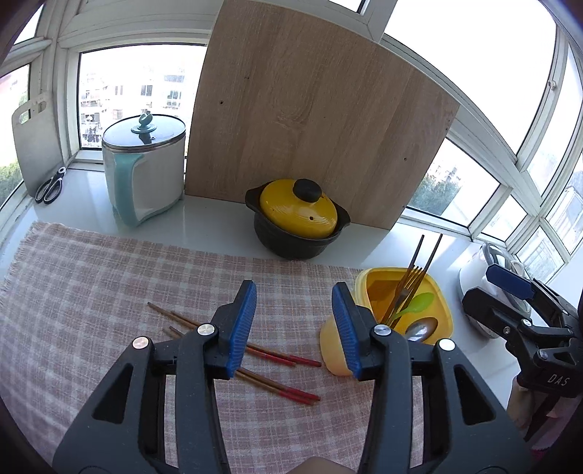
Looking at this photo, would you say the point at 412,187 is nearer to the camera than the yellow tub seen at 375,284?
No

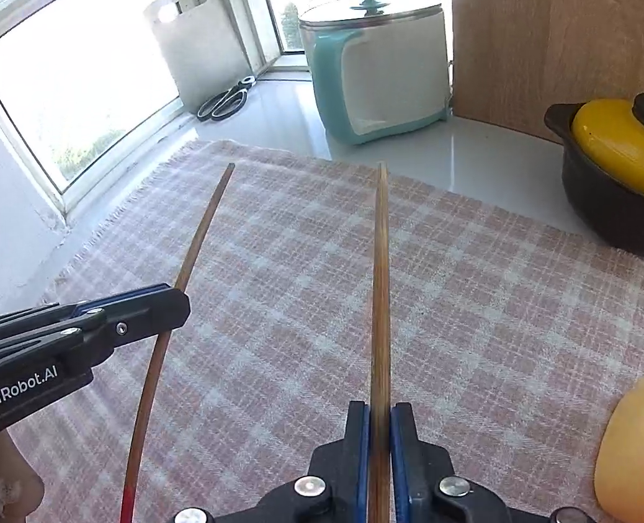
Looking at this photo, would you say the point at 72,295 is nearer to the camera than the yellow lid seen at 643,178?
No

